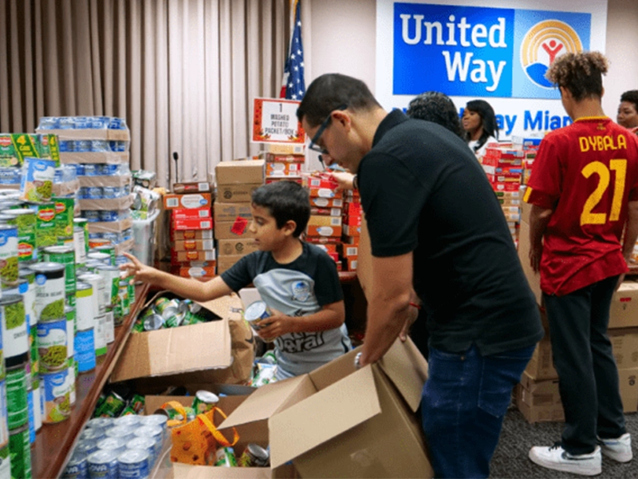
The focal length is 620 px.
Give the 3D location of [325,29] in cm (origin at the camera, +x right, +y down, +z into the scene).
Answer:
(6, -183, 545)

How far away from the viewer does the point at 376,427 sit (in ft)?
4.21

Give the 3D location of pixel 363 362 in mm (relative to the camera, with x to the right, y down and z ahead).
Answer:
(98, 270, 1377)

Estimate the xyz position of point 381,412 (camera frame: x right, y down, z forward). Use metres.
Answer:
(0.13, 0.35, 1.28)

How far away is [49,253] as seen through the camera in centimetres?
144

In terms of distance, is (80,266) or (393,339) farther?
(80,266)

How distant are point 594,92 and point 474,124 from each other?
2116 millimetres

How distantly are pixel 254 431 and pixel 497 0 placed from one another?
195 inches

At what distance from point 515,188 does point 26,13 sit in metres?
3.73

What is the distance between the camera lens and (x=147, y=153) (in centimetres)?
502

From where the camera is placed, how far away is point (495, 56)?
18.9 ft

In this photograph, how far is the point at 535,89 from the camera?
19.4ft

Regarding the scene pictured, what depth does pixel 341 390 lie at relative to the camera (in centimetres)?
131

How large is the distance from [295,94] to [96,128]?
267 centimetres

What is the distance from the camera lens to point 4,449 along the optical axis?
957 millimetres

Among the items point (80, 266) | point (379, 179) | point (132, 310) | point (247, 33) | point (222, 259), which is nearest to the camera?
point (379, 179)

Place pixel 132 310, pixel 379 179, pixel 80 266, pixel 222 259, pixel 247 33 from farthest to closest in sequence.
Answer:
pixel 247 33, pixel 222 259, pixel 132 310, pixel 80 266, pixel 379 179

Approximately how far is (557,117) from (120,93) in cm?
400

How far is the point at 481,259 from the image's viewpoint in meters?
1.30

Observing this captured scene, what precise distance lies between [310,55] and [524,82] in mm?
2089

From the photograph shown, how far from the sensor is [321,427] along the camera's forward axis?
1.25 metres

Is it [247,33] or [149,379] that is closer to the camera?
[149,379]

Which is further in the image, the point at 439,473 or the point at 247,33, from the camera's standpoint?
the point at 247,33
